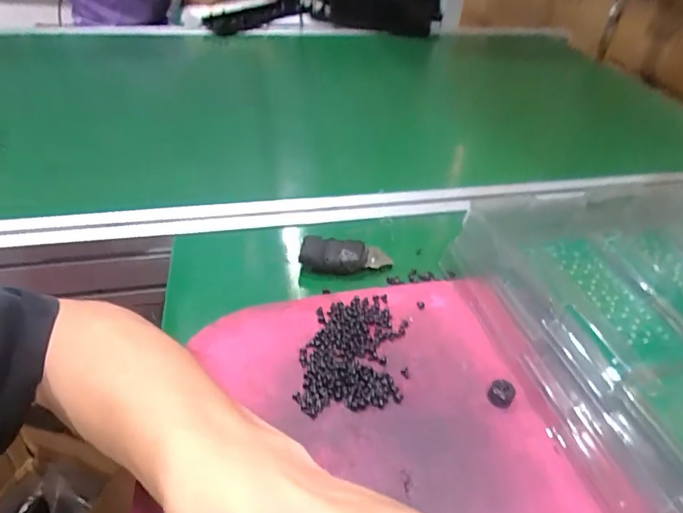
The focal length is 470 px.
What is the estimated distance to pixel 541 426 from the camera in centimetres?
26.5

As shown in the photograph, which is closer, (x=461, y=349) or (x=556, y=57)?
(x=461, y=349)

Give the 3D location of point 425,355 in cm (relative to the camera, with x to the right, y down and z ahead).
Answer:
(5.4, 6.4, 30.4)

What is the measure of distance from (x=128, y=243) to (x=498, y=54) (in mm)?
957

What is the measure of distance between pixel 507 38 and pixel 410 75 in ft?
0.770

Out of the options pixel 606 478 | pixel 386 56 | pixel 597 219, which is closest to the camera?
pixel 606 478

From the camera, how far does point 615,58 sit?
118.1 cm

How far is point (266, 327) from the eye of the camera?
12.33 inches

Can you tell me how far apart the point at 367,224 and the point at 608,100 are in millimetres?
1205

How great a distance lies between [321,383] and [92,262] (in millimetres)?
263

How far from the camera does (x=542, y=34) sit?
104.4 centimetres

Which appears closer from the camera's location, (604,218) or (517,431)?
(517,431)

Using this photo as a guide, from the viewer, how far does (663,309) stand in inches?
11.41

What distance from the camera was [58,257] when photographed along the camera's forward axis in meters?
0.406

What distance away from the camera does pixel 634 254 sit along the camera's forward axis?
32.2 centimetres

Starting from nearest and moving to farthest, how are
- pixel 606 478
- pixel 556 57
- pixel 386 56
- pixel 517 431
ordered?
pixel 606 478 → pixel 517 431 → pixel 386 56 → pixel 556 57

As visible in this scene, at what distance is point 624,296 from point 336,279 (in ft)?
0.647

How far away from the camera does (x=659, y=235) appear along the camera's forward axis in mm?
338

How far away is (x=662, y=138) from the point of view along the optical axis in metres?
1.408

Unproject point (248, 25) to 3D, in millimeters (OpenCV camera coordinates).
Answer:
(-184, -458, 928)

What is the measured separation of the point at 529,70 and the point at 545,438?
3.639 feet

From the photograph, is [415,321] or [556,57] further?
[556,57]

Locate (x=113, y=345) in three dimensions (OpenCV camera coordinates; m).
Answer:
(-0.115, 0.045, 0.238)
